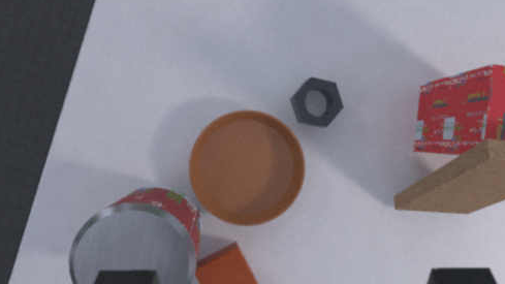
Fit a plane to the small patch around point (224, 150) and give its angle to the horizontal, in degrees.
0

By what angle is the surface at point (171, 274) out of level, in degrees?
0

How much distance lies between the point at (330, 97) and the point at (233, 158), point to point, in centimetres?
10

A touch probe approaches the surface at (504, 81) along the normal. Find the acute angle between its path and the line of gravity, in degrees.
0

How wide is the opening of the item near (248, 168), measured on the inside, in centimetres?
9

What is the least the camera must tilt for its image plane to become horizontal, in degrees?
5

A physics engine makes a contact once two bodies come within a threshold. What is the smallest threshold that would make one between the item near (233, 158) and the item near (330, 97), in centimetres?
1

